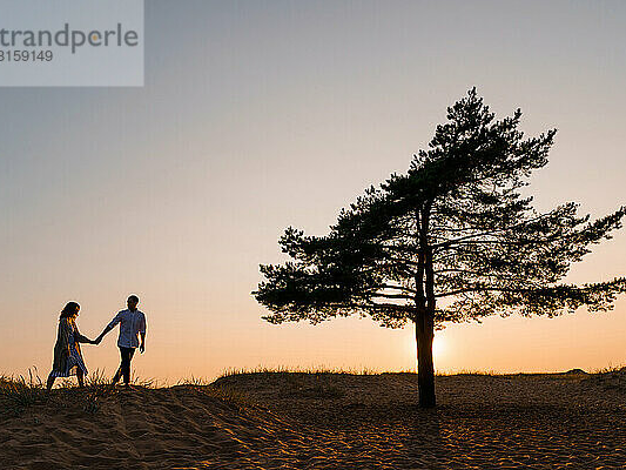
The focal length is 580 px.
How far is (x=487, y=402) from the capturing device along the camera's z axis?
2096 centimetres

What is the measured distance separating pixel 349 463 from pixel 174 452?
3141 mm

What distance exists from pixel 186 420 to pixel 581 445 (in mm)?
8126

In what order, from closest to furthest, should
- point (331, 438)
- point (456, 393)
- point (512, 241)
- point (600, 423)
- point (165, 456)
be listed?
point (165, 456) < point (331, 438) < point (600, 423) < point (512, 241) < point (456, 393)

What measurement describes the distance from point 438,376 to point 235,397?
56.5 ft

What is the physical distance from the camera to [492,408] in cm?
1898

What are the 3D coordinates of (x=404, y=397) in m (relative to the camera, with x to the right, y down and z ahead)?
(3.57, 6.33, 22.43)

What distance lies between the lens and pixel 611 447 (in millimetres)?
11418

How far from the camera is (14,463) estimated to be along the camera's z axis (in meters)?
9.34

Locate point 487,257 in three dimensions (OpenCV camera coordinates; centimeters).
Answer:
(573, 75, 1884)

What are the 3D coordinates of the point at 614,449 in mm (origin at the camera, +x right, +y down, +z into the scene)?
(5854, 4156, 11137)

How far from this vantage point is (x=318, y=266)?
18874 mm

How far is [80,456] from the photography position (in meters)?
9.82

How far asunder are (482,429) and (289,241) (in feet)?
28.8

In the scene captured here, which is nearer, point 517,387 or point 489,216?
point 489,216

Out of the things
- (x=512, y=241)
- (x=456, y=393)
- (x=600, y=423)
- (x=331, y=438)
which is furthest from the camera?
(x=456, y=393)

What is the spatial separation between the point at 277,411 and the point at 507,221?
9444mm

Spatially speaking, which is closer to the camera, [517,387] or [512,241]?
[512,241]

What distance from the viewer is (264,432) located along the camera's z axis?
41.3 ft

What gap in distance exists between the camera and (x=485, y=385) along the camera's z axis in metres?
26.1

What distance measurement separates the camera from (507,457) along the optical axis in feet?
34.0

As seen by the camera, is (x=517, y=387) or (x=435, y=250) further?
(x=517, y=387)

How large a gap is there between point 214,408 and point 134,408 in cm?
200
